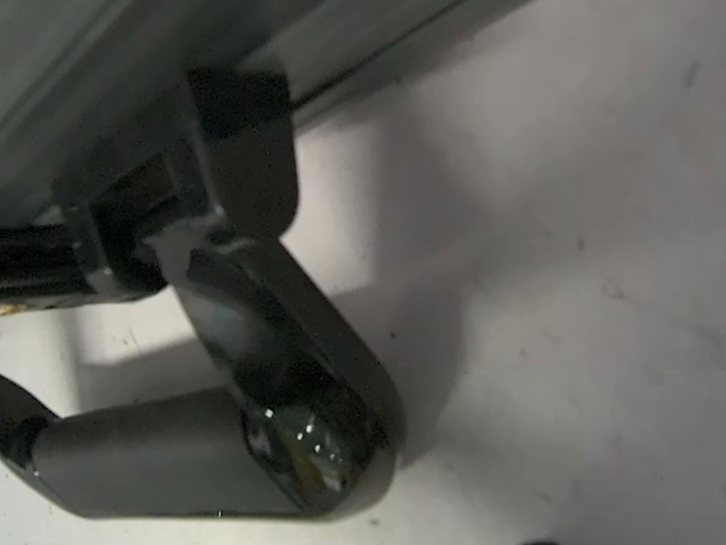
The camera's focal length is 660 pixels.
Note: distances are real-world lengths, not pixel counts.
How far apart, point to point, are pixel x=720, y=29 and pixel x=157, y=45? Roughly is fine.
65 mm

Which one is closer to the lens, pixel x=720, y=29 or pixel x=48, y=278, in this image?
pixel x=720, y=29

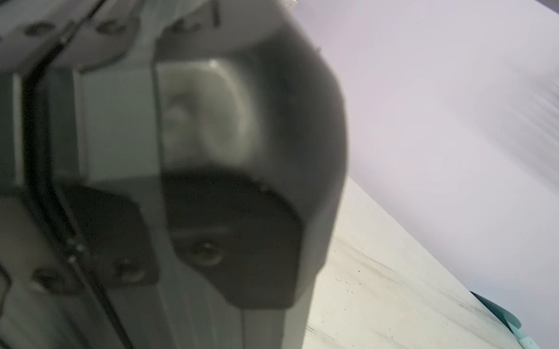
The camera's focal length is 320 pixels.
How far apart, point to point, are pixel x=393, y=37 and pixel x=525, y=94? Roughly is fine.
220 mm

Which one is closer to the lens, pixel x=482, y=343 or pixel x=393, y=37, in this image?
pixel x=482, y=343

